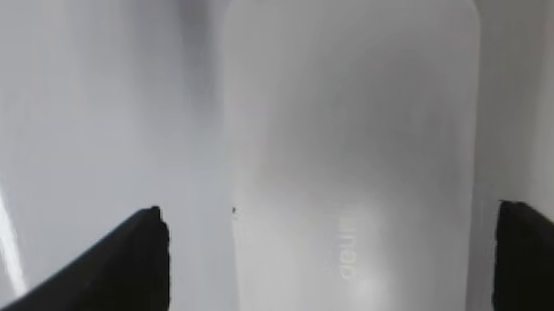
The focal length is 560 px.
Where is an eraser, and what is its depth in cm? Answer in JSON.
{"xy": [351, 182], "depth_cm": 14.3}
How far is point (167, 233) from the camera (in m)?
0.12
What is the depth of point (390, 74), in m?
0.14
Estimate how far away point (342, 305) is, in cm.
15.3
